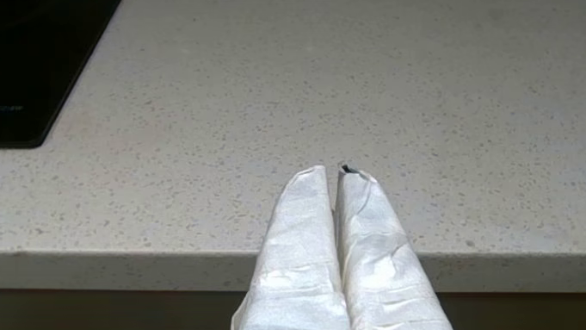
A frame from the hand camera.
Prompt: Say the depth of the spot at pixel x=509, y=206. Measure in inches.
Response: 14.7 in

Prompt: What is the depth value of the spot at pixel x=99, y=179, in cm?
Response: 39.0 cm

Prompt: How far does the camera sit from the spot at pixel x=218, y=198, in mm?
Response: 377 mm

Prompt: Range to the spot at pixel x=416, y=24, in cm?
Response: 55.3 cm

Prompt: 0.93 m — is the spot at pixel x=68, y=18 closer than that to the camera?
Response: Yes

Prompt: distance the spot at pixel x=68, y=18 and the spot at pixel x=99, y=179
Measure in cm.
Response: 24.7 cm

